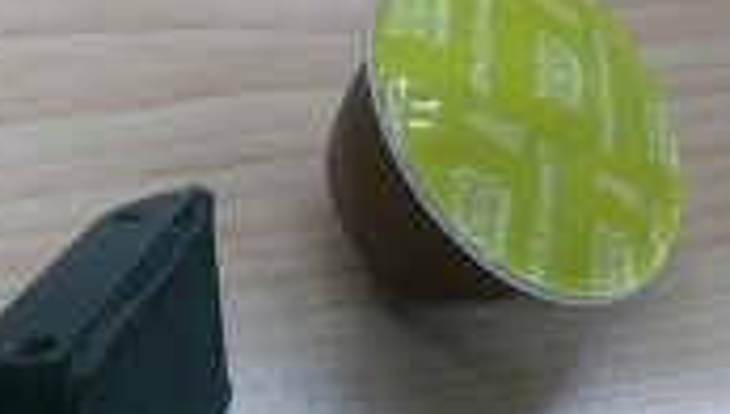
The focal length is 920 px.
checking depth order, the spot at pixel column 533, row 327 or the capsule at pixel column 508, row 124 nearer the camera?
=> capsule at pixel column 508, row 124
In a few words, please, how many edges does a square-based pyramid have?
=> Eight edges
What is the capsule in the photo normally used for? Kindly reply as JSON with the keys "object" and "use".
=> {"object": "capsule", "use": "making a hot drink in a capsule machine"}
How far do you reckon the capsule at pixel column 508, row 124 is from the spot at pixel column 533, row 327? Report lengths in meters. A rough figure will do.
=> 0.04
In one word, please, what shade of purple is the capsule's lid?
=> Green
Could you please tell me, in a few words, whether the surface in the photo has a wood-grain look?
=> Yes, it does.
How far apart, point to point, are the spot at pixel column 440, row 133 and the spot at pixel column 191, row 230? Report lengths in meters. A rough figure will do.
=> 0.04
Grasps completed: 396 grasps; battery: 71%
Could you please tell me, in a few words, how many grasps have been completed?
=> 396 grasps
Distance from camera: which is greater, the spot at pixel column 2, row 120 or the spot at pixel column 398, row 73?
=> spot at pixel column 2, row 120
